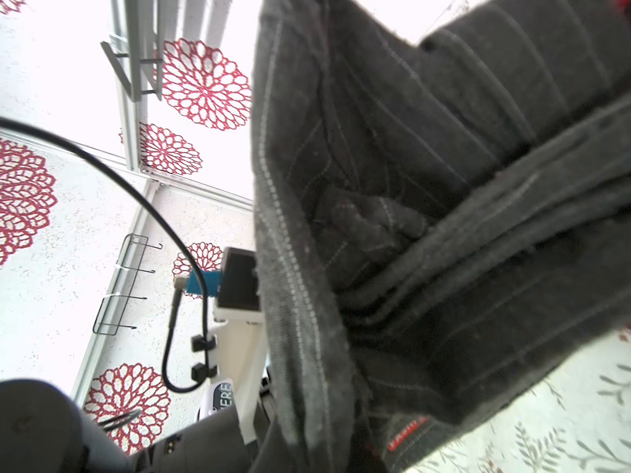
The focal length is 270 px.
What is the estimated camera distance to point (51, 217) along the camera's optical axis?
692mm

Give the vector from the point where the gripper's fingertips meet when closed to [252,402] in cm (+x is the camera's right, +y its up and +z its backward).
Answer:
(-3.6, -3.6, -5.0)

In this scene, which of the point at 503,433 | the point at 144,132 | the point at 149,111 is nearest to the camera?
the point at 503,433

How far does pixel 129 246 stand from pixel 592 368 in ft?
2.948

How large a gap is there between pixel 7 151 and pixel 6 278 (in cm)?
31.0

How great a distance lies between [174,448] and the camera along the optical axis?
14.3 cm

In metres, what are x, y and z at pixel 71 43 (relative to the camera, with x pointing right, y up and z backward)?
(-0.449, 0.331, -0.484)

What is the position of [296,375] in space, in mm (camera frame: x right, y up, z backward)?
(-5, -32, -65)

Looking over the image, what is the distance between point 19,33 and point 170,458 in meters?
0.723

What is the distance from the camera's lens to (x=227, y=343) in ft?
0.506

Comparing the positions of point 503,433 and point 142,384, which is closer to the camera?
point 503,433

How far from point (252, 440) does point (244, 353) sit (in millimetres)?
40

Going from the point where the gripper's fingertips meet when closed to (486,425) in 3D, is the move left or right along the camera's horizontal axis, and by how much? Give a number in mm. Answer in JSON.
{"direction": "right", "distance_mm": 134}

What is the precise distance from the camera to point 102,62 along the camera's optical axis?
51.5 centimetres

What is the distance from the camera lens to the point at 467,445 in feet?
0.720

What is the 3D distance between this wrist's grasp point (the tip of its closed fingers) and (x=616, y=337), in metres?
0.194

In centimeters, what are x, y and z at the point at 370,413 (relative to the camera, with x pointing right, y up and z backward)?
(1.7, -5.0, -8.1)

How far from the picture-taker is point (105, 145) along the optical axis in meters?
0.736

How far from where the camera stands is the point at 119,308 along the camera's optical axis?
69.5 cm

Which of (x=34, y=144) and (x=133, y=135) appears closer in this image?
(x=133, y=135)

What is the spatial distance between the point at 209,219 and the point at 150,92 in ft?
1.577

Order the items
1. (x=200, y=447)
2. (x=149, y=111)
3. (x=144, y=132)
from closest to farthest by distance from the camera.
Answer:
(x=200, y=447), (x=149, y=111), (x=144, y=132)

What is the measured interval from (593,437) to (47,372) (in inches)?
36.36

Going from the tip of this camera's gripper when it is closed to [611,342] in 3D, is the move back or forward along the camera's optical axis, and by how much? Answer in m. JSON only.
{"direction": "forward", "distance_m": 0.066}

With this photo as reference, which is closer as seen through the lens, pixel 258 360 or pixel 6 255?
pixel 258 360

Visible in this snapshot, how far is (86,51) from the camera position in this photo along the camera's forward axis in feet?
1.631

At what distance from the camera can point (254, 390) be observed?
0.148 m
